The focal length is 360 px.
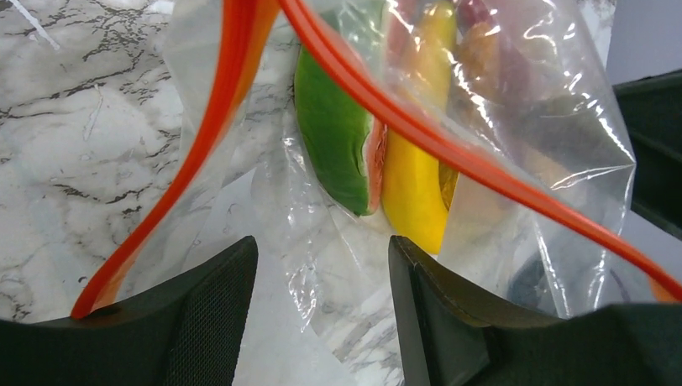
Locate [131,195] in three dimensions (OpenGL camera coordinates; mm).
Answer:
(-82, -1, -142)

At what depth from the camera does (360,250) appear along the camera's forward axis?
0.780 feet

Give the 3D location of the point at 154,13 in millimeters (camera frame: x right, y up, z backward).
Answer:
(-69, 66, -134)

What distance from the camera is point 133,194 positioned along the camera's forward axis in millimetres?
143

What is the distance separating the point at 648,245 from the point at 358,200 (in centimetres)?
58.7

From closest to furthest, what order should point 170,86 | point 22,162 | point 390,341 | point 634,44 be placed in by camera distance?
point 22,162 → point 170,86 → point 390,341 → point 634,44

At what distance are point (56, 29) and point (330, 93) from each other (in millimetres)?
97

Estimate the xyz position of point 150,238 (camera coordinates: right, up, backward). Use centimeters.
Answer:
(-8.0, -1.9, -15.2)

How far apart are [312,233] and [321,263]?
0.071 feet

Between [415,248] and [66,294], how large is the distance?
0.131m

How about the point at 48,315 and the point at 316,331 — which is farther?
the point at 316,331

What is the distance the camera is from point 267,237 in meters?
0.188

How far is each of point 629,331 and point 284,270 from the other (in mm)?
180

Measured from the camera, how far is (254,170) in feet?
0.574

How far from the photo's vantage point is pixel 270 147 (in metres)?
0.178

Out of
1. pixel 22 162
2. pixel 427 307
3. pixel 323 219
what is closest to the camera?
pixel 427 307

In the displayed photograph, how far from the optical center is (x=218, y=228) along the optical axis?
0.170 m

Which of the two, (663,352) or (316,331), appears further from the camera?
(316,331)

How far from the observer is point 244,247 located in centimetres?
12.9

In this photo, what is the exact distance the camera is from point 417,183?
0.208 m

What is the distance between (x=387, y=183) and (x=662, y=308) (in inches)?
7.15

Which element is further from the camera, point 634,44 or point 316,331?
point 634,44

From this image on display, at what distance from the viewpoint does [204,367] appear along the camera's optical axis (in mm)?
90
